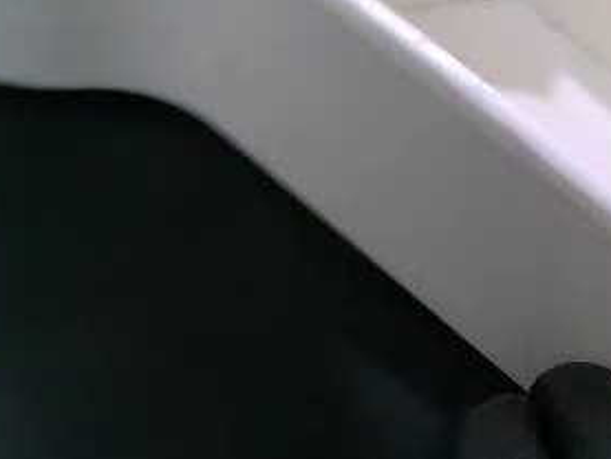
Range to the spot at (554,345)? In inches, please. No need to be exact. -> About 4 inches.
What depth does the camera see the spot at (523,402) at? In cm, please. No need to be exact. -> I'd estimate 8 centimetres.
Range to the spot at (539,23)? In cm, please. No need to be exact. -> It's 14 centimetres away.
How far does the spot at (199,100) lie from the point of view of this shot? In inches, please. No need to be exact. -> Looks like 4 inches.
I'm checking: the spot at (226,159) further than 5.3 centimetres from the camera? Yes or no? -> Yes
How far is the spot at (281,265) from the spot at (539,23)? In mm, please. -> ~65 millimetres
